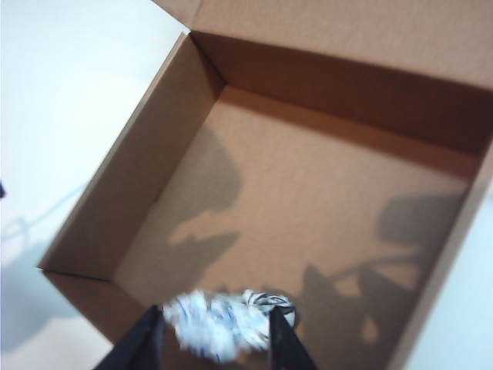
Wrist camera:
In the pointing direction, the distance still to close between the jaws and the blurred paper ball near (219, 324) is 67 millimeters.
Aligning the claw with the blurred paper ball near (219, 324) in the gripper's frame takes 10 millimeters left and 92 millimeters down.
